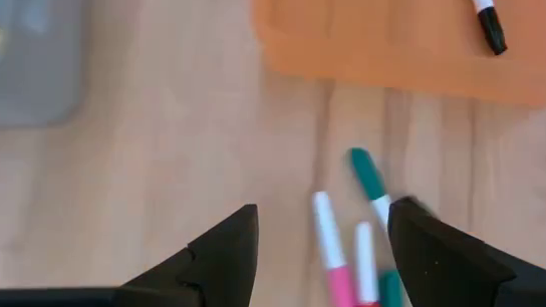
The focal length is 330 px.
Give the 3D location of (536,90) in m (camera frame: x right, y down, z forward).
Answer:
(0.181, -0.043, 0.212)

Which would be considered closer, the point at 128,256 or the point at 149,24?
the point at 128,256

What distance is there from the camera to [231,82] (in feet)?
0.781

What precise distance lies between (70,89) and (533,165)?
1.118ft

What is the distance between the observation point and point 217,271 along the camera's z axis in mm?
67

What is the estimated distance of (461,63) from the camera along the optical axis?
0.611 ft

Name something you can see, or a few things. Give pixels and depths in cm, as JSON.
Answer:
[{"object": "pink-capped marker", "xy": [333, 261], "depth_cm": 21.0}]

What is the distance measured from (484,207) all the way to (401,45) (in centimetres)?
13.6

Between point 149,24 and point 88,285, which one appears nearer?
point 88,285

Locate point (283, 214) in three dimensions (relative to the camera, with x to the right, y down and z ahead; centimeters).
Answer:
(0.7, 4.1, 22.0)

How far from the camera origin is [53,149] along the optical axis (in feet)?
0.731

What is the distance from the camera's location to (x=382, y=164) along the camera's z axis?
0.756 feet

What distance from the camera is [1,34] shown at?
235 millimetres

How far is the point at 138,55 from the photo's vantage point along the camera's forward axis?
0.239 meters

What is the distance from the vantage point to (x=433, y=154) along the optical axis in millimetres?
234

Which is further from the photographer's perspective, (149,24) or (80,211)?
(149,24)

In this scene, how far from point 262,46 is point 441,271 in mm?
207

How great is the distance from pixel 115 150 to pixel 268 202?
109mm
